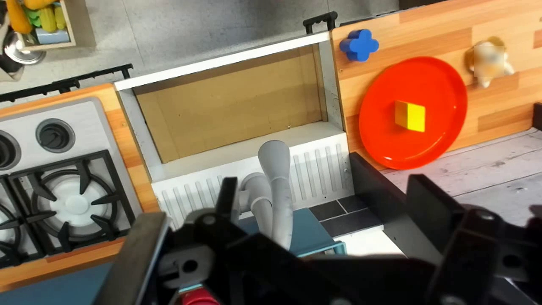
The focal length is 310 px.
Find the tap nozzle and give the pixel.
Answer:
[281,199]

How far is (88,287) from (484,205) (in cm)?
53.9

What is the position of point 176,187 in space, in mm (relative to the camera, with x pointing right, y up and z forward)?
(-155, -58, 510)

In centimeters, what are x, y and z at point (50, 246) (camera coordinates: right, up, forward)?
(-35.0, -15.0, 49.6)

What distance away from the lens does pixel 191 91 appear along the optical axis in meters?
0.550

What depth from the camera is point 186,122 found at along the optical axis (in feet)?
1.866

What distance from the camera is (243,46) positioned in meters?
0.977

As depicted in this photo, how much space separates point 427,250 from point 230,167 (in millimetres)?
308

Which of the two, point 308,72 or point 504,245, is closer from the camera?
point 504,245

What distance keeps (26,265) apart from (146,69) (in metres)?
0.639

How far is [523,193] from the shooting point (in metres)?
0.409

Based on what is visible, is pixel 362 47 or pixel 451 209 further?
pixel 362 47

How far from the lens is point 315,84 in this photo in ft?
1.879

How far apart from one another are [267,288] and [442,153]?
20.34 inches

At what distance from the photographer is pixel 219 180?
51.7 cm

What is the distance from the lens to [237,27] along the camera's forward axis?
37.96 inches

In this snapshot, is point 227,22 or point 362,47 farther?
point 227,22

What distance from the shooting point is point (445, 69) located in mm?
469
